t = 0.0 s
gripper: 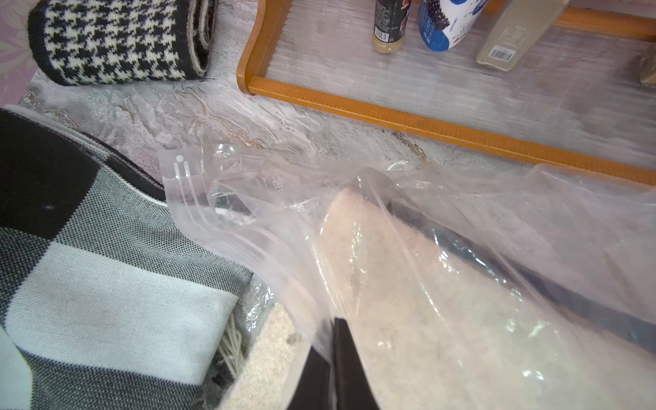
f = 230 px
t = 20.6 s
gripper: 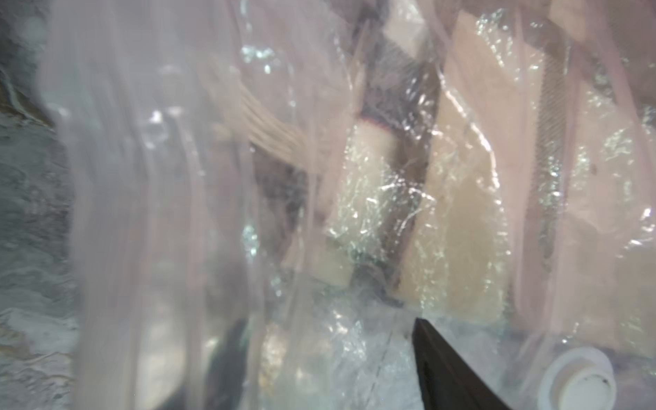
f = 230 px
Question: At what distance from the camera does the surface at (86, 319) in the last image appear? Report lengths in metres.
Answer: 0.114 metres

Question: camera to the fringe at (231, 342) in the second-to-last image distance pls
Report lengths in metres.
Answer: 0.239 metres

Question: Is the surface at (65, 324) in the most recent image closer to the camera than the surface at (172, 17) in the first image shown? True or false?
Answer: true

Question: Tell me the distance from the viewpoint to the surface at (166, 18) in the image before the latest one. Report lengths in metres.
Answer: 0.294 metres

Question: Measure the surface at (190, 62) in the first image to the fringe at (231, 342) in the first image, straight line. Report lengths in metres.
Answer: 0.316 metres

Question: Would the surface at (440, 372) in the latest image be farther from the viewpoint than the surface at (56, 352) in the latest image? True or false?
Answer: false

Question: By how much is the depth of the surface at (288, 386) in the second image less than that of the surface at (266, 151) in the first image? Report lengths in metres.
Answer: 0.152 metres

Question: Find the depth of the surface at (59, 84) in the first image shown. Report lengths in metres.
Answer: 0.320 metres

